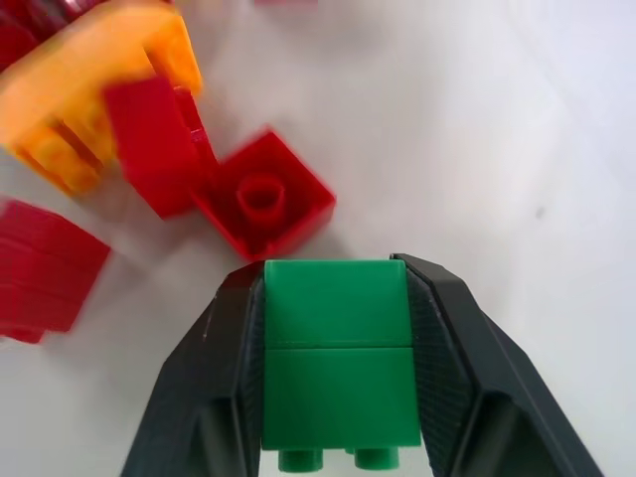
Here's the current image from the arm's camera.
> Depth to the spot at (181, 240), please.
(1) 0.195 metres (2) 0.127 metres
(2)
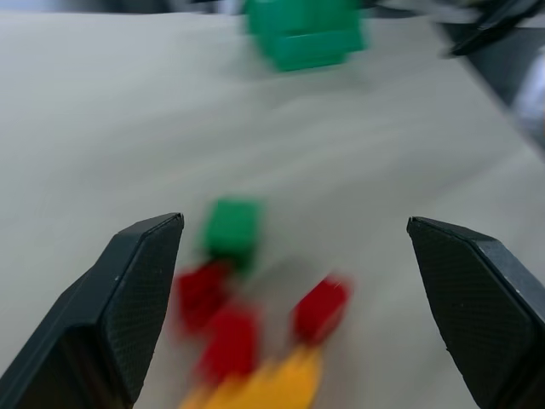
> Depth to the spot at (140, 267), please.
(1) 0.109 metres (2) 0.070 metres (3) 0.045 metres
(2)
